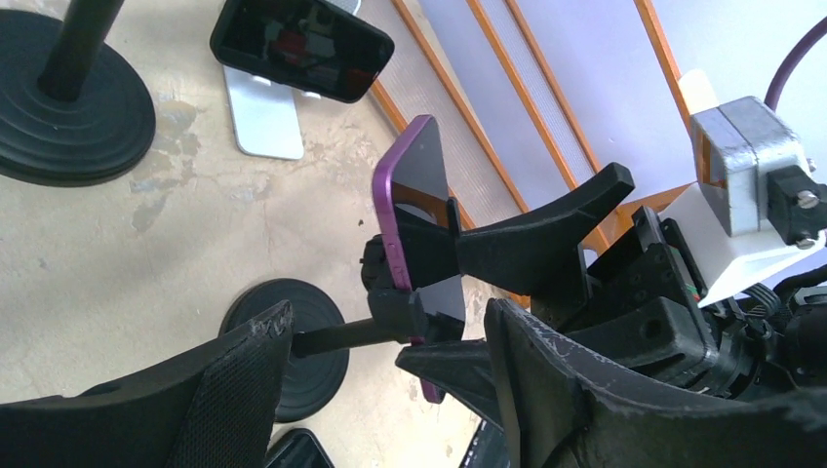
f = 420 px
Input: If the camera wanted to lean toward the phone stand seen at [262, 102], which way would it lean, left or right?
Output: Left.
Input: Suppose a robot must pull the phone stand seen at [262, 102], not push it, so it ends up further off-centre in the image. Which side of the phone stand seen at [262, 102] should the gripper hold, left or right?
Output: Left.
